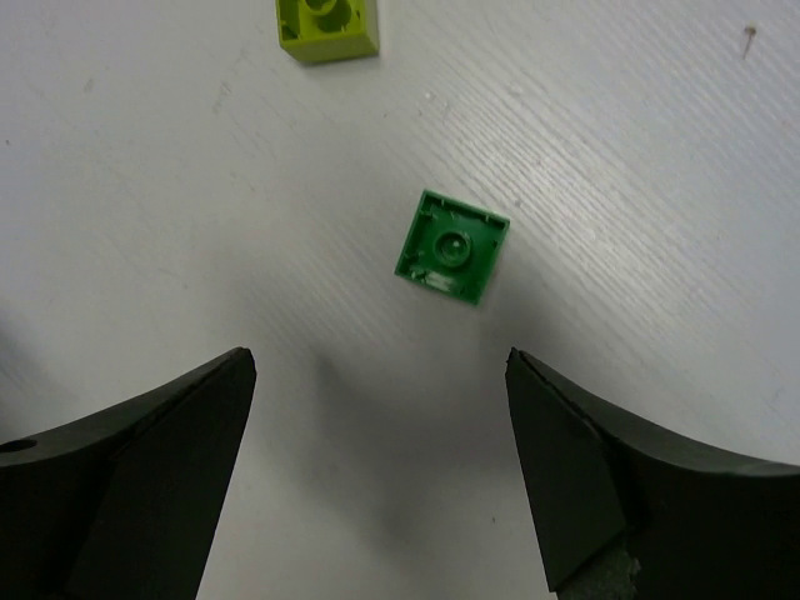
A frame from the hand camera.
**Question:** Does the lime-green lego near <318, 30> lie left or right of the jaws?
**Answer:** left

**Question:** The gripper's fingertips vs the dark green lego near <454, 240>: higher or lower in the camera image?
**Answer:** lower

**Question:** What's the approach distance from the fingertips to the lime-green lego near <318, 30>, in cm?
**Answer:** about 11.0 cm

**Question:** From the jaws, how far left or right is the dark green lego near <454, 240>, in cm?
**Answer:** right by 2.5 cm

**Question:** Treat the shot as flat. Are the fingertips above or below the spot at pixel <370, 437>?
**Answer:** above

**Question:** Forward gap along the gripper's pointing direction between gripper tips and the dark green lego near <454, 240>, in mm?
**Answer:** about 48 mm

